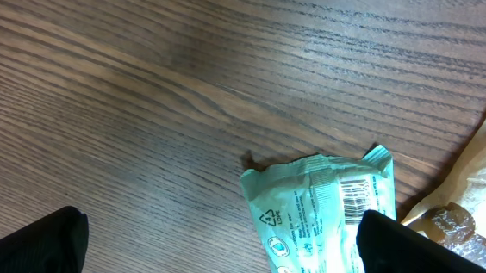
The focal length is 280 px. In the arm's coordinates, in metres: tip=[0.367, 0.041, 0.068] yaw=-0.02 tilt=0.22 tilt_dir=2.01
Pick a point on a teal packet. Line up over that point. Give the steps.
Teal packet: pixel (311, 195)
Where the gripper would land: (227, 149)
Offset right in the image ≈ 0.046 m
Offset up in the image ≈ -0.016 m
Image right, in the arm's axes = (cos(yaw), sin(yaw)) = (cos(-0.02), sin(-0.02)) = (1.000, -0.020)
Image up, in the arm's axes = (-sin(yaw), cos(yaw)) = (0.020, 1.000)
Move = offset right × image right + offset up × image up = 0.046 × (1.000, -0.020) + (-0.016) × (0.020, 1.000) = (0.046, -0.017) m
New position = tip + move = (0.367, 0.041) + (0.046, -0.017) = (0.413, 0.024) m
Length of the move = √(0.046² + (-0.017)²) = 0.049 m
Lined up before moving (within 0.02 m)? 0.049 ≥ 0.02, so no
